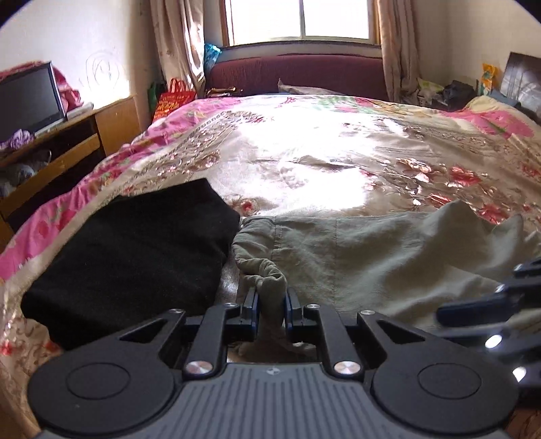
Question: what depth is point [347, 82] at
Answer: 71.8 inches from the camera.

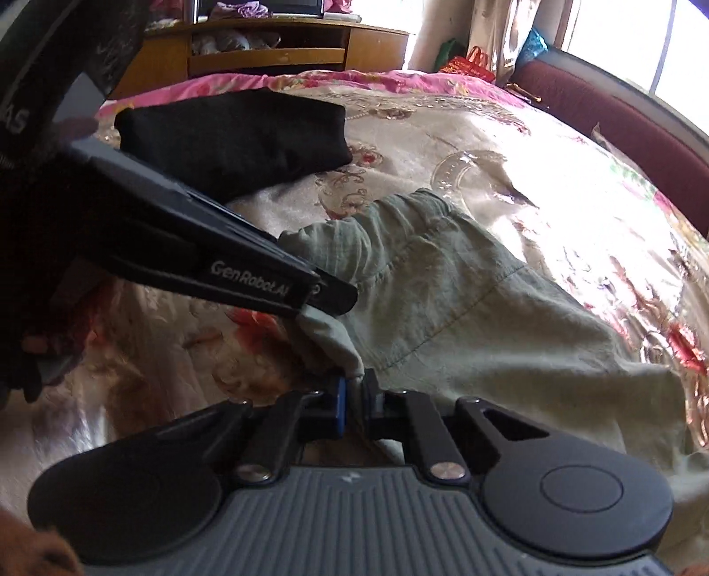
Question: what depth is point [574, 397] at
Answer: 5.5 inches from the camera.

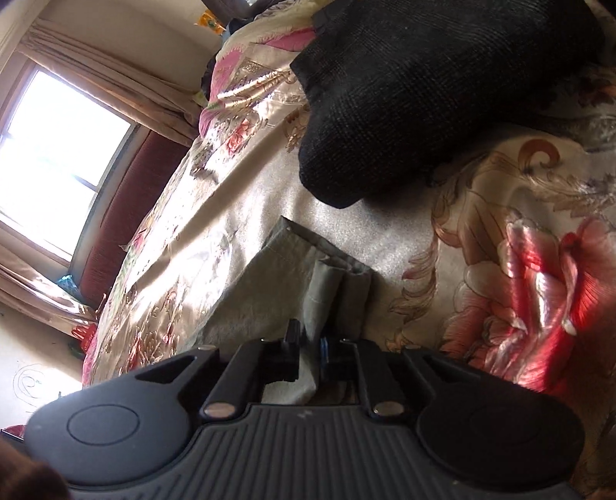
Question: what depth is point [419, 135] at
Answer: 4.5 inches from the camera.

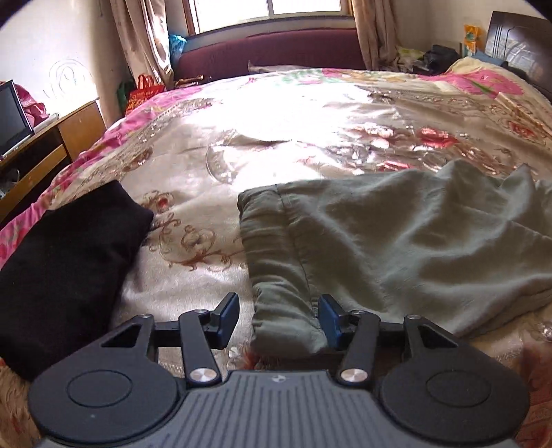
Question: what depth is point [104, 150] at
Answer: 23.5 inches from the camera.

